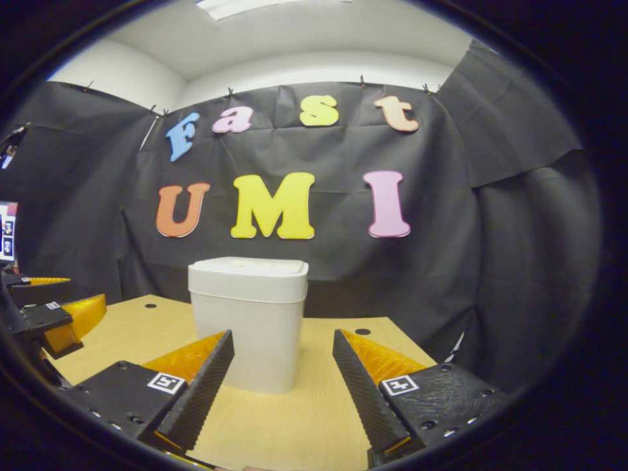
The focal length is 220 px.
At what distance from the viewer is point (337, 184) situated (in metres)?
0.813

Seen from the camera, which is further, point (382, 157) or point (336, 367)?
point (382, 157)

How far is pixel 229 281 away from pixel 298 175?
653mm

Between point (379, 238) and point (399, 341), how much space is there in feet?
1.390

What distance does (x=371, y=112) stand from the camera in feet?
2.684

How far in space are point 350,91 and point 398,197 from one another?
0.707 meters

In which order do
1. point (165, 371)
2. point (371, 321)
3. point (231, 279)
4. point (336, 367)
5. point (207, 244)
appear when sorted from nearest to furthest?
1. point (165, 371)
2. point (231, 279)
3. point (336, 367)
4. point (371, 321)
5. point (207, 244)

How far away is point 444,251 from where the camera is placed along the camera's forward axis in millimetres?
740

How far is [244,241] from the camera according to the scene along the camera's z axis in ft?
2.707

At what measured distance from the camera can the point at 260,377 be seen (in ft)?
0.968

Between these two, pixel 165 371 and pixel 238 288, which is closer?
pixel 165 371

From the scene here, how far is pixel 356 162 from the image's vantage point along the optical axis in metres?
0.814

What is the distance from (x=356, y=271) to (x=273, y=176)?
21.56 inches

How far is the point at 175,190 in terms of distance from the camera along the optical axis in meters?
0.853

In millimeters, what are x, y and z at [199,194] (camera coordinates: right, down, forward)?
(-525, -223, 853)

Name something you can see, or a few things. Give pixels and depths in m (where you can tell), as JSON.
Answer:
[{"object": "bin", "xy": [249, 324], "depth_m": 0.289}, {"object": "desk", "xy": [286, 424]}]

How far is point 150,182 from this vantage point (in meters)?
0.859

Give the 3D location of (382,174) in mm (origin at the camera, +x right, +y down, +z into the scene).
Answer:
(279, -274, 777)
